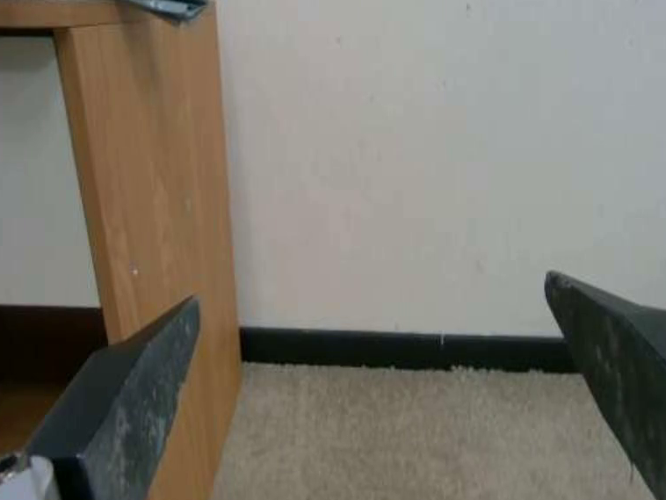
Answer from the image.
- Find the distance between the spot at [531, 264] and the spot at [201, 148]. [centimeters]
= 54.4
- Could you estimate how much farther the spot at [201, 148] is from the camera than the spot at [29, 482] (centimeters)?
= 45.3
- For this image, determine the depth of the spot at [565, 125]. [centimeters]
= 64.7
